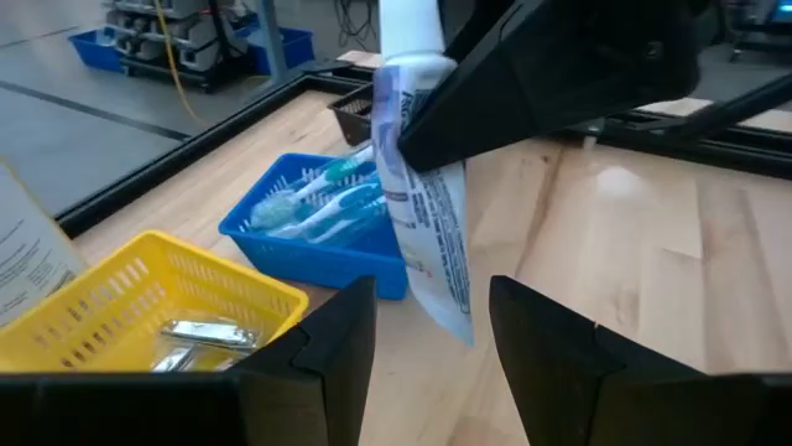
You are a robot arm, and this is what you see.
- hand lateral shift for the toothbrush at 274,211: left by 11.0 centimetres
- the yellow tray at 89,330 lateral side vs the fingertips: left
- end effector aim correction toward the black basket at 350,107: left by 7.0 centimetres; up by 2.6 centimetres
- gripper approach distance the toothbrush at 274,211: 20.4 centimetres
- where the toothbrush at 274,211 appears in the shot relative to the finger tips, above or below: above
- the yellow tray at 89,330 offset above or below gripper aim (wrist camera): down by 10.3 centimetres
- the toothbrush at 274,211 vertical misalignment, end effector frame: down by 4.1 centimetres
